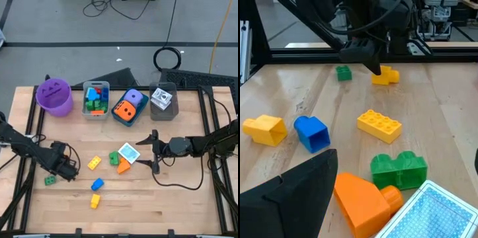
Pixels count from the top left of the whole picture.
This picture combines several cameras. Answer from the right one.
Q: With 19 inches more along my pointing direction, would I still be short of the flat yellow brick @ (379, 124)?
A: no
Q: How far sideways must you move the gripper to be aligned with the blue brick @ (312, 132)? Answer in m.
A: left by 0.109 meters
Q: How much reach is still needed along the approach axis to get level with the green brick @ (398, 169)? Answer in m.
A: 0.108 meters
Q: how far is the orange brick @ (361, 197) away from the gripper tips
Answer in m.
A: 0.120 meters
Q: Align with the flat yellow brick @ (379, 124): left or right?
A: left
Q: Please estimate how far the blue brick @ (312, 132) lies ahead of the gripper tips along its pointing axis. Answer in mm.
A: 169 millimeters
